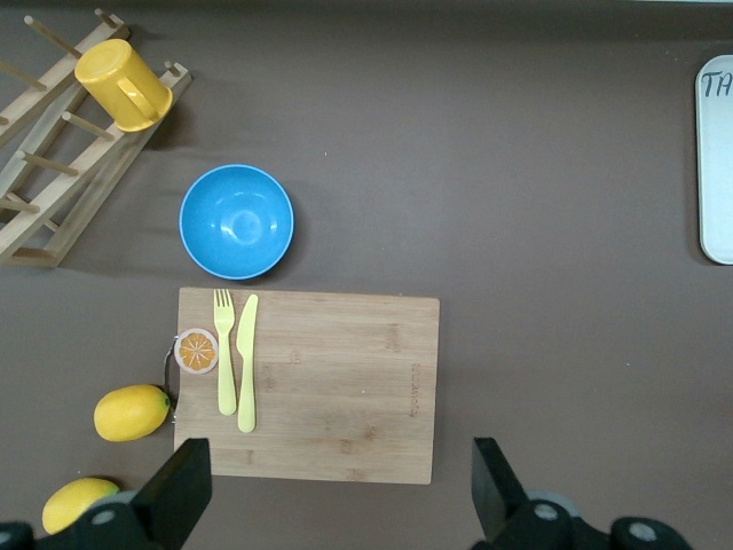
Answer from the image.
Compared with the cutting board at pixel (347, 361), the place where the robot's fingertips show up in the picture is lower.
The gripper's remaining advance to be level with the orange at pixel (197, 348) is 15.3 inches.
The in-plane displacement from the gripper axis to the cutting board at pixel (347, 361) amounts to 0.7 inches left and 3.0 inches down.
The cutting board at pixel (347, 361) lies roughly 15.7 inches from the fingertips.
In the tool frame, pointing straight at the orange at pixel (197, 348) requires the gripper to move down.
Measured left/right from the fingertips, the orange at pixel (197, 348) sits 8.2 inches left.
